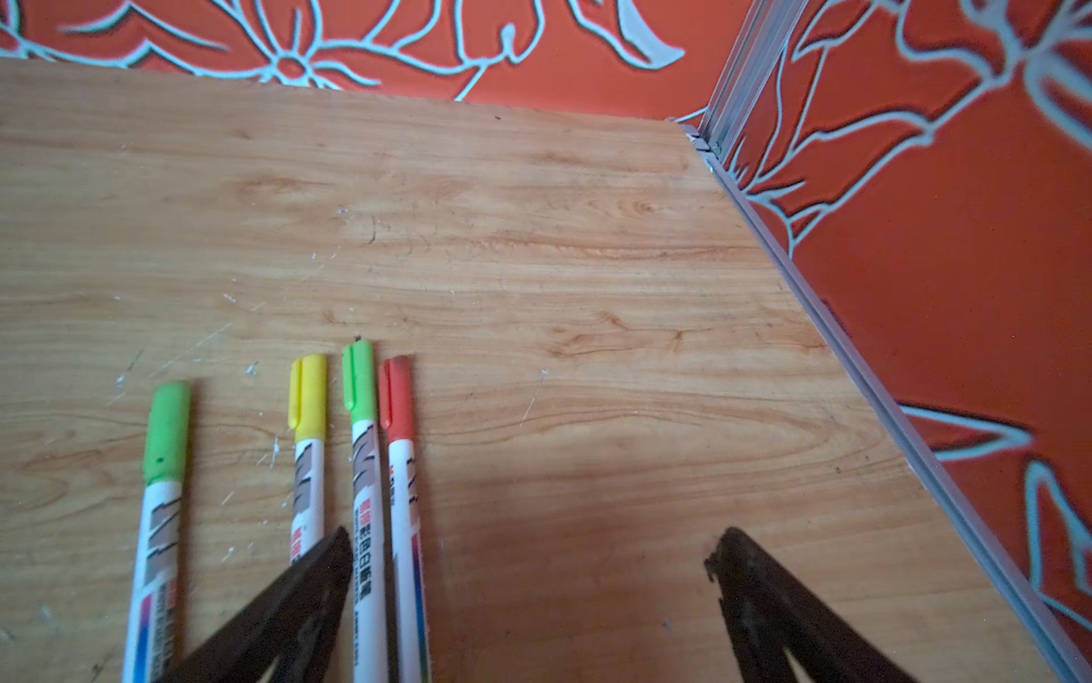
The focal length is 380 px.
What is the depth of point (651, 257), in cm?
27.3
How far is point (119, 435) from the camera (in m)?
0.16
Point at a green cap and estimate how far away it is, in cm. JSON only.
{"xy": [168, 420], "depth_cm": 15.4}
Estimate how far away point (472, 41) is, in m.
0.37
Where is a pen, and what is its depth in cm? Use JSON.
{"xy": [149, 638], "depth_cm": 11.7}
